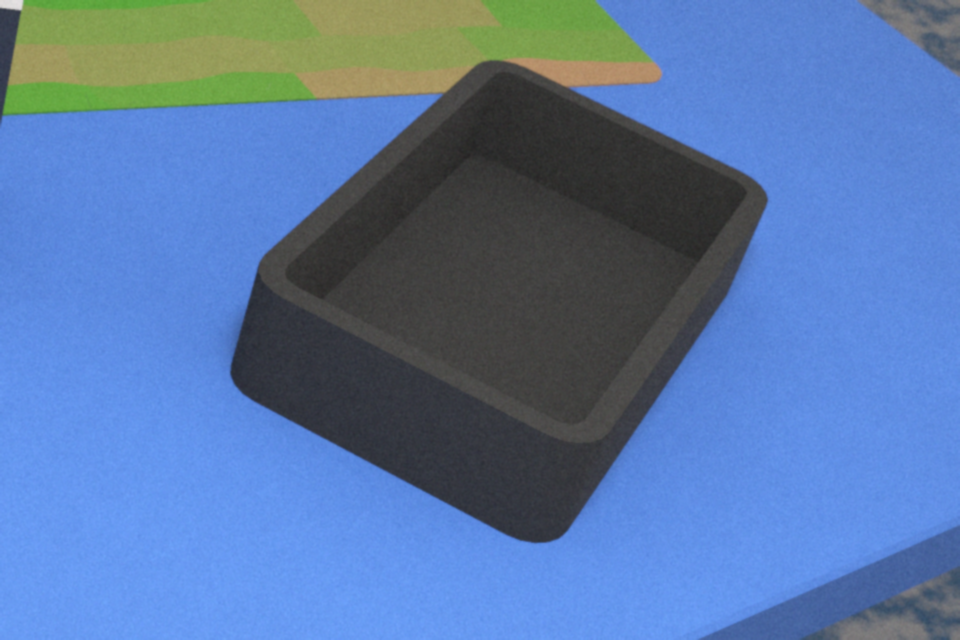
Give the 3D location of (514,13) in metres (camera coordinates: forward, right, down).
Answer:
(0.847, 0.014, -0.124)

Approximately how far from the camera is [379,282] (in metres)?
0.67

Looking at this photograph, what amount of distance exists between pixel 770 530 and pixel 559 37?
0.28 m

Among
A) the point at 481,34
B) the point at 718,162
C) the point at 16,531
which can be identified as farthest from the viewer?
the point at 481,34

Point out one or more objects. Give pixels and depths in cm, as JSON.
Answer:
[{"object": "tray", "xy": [502, 289], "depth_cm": 68.6}]

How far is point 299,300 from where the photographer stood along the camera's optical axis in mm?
589

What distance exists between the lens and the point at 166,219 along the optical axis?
2.195 ft

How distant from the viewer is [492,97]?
2.402 feet

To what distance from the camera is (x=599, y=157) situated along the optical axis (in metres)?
0.73

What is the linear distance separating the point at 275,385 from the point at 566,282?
0.439ft

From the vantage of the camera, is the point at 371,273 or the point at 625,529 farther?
the point at 371,273

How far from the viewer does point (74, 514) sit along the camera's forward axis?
0.55 metres

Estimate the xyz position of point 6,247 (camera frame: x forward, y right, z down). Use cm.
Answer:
(63.4, -14.3, -2.2)

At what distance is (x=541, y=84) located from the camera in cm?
72.7

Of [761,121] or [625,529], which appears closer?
[625,529]

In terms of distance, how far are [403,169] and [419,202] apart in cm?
4.1

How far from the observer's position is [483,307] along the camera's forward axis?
2.214ft

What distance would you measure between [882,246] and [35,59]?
31.6 cm
